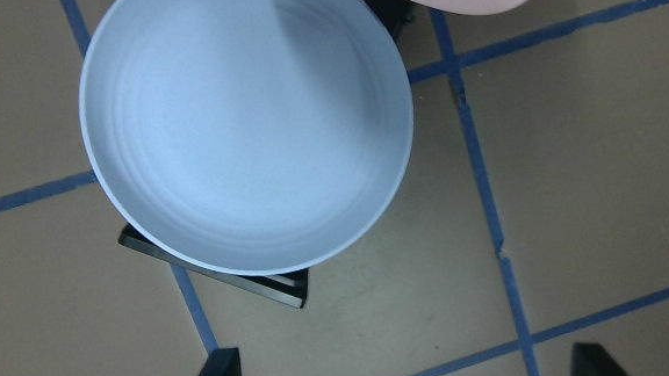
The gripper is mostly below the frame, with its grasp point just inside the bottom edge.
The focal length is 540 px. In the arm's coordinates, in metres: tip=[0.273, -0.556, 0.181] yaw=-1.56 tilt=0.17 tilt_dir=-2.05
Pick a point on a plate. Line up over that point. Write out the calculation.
Plate: at (246, 107)
Where the gripper would land: (334, 198)
Error right in the picture ≈ -0.054 m
Error up in the picture ≈ 0.062 m
Picture right, in the arm's axes = (cos(yaw), sin(yaw)) = (cos(-1.56), sin(-1.56)) = (0.011, -1.000)
Picture up, in the arm's axes = (-sin(yaw), cos(yaw)) = (1.000, 0.011)
Move = error right × picture right + error up × picture up = -0.054 × (0.011, -1.000) + 0.062 × (1.000, 0.011) = (0.061, 0.055) m
New position = tip + move = (0.273, -0.556) + (0.061, 0.055) = (0.334, -0.501) m
Distance to move = √(0.061² + 0.055²) = 0.082 m
Already lined up (within 0.02 m)? 0.082 ≥ 0.02, so no
